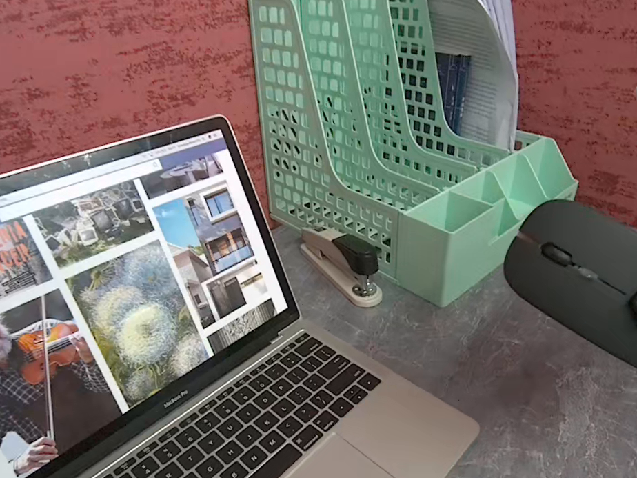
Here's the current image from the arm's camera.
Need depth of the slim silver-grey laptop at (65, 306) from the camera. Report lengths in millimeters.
Approx. 355 mm.
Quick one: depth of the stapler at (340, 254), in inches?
Approx. 21.4 in.
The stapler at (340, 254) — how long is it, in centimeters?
Approx. 11.4 cm.
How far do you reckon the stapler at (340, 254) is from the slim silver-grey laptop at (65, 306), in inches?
Approx. 11.3 in.
